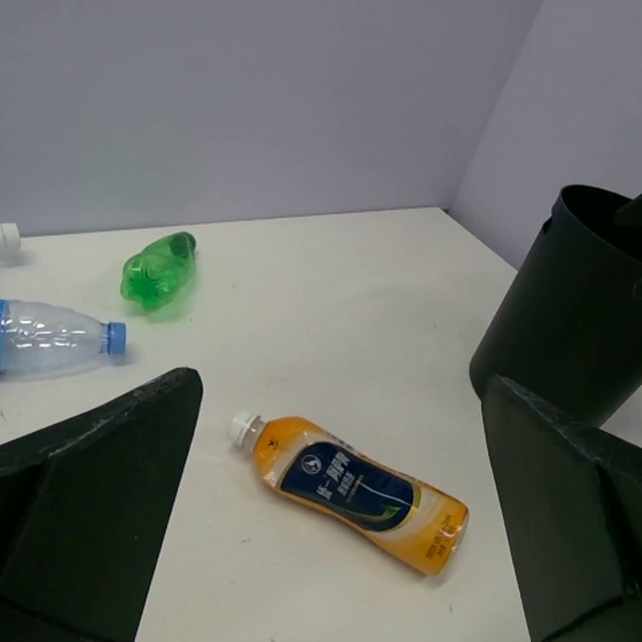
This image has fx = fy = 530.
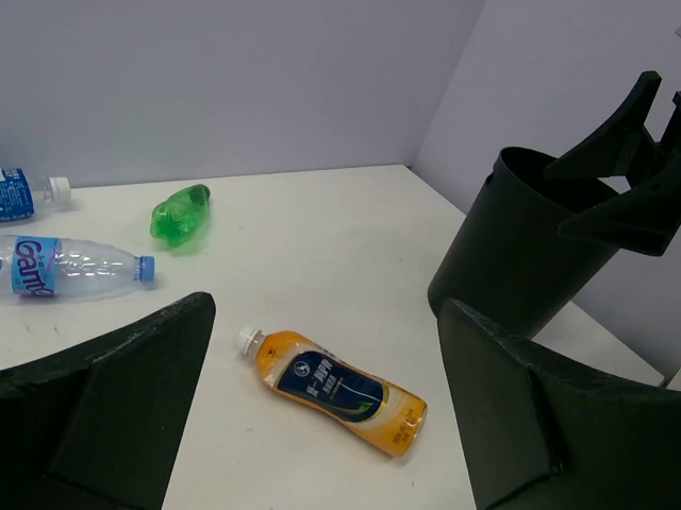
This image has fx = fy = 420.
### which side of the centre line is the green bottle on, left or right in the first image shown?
Left

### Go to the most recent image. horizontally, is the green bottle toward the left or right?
Left

